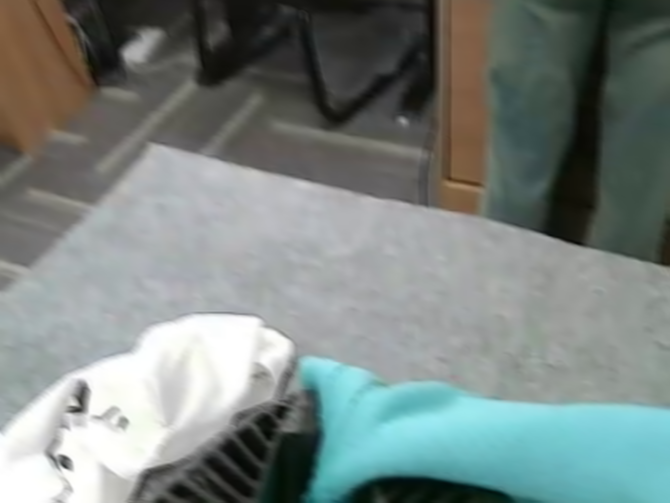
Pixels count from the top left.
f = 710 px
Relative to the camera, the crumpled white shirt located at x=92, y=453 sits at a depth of 0.45 meters.
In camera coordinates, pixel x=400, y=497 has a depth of 0.10 meters.
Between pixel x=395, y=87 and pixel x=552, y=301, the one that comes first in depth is pixel x=552, y=301.
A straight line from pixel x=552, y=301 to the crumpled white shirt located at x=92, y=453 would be 0.34 meters long.
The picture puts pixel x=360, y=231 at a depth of 0.62 meters.
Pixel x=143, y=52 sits 2.21 meters from the camera.
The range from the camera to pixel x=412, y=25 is 2.12 meters.
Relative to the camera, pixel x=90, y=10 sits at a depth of 2.12 meters.
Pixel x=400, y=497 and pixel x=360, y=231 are 0.53 meters apart.
